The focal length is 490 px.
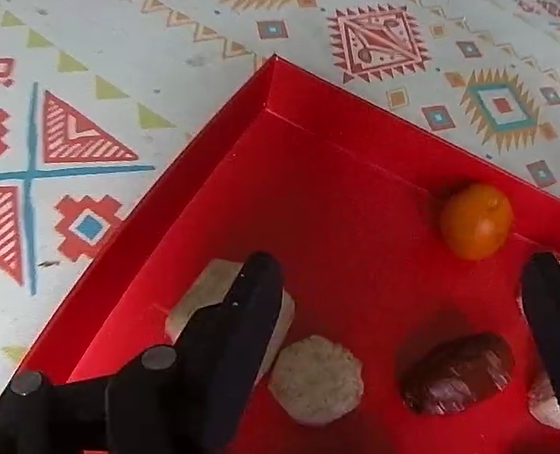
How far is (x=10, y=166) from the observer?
19.4 centimetres

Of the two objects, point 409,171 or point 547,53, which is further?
point 547,53

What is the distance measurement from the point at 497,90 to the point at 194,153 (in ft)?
0.70

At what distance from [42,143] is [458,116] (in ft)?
0.74

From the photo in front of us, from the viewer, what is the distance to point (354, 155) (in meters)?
0.23

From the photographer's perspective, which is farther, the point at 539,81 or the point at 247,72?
the point at 539,81

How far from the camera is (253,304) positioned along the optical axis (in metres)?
0.11

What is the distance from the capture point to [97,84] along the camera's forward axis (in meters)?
0.23

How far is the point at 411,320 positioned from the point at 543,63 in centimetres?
26.0

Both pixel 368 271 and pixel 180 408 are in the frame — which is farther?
pixel 368 271

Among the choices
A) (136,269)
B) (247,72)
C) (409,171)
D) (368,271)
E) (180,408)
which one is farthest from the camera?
(247,72)

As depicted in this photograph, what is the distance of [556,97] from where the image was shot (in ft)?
0.98

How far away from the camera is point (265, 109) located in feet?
0.76

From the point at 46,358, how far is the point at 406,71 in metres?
0.25

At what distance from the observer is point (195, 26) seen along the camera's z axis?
0.864 ft

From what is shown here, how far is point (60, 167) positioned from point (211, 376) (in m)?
0.15

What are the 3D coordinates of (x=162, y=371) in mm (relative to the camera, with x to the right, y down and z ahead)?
(-22, 27, 85)

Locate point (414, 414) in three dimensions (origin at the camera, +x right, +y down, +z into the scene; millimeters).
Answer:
(46, 72, 168)

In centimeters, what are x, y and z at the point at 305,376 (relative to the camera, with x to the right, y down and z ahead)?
(0.6, 4.9, 15.3)

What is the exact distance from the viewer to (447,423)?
6.57 inches

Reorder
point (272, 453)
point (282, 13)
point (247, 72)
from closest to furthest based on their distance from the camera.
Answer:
point (272, 453) → point (247, 72) → point (282, 13)

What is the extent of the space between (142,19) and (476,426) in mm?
267

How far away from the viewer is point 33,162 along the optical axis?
0.650ft
